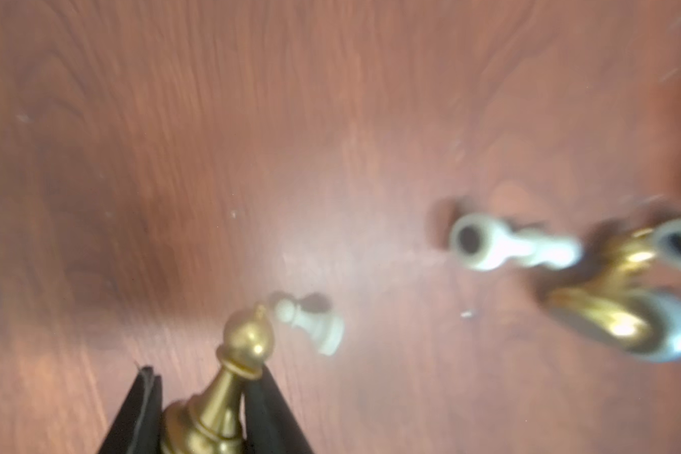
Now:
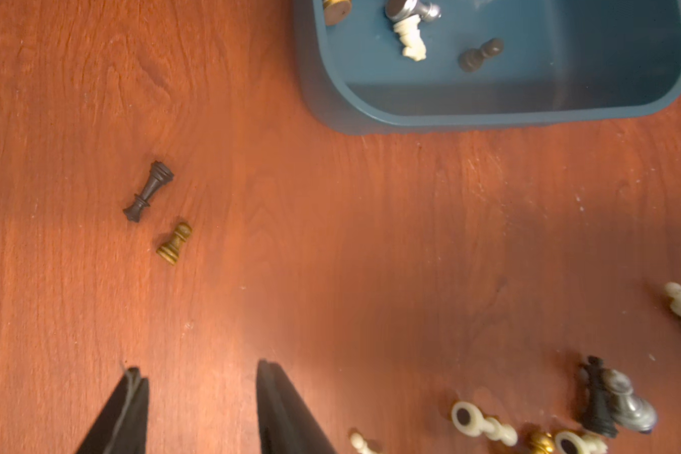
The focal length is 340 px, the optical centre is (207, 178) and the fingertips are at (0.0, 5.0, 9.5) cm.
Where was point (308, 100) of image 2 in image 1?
out of view
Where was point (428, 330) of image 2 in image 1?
[396, 108]
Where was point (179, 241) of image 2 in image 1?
out of view
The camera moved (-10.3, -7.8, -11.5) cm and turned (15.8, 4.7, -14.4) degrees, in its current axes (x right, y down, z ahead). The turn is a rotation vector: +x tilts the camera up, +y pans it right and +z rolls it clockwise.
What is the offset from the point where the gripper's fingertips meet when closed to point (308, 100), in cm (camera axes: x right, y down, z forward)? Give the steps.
Match in image 1: out of view, so can't triangulate
Depth ≈ 24.6 cm
Right of the camera ≈ 7.4 cm
Down from the camera ≈ -5.3 cm
Offset = (right, down, depth) − fingertips = (7.4, -5.3, 24.6) − (0.0, 5.0, 9.5) = (7.4, -10.3, 15.1) cm
Is that point where the fingertips would close? no
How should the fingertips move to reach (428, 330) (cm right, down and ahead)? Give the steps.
Match in image 1: (396, 108)
Lens distortion: small, but non-square pixels can throw off triangulation
Depth ≈ 25.4 cm
Right of the camera ≈ 16.6 cm
Down from the camera ≈ 10.7 cm
Offset = (right, down, depth) − fingertips = (16.6, 10.7, 25.4) − (0.0, 5.0, 9.5) = (16.6, 5.7, 15.9) cm
Is that point where the fingertips would close? no
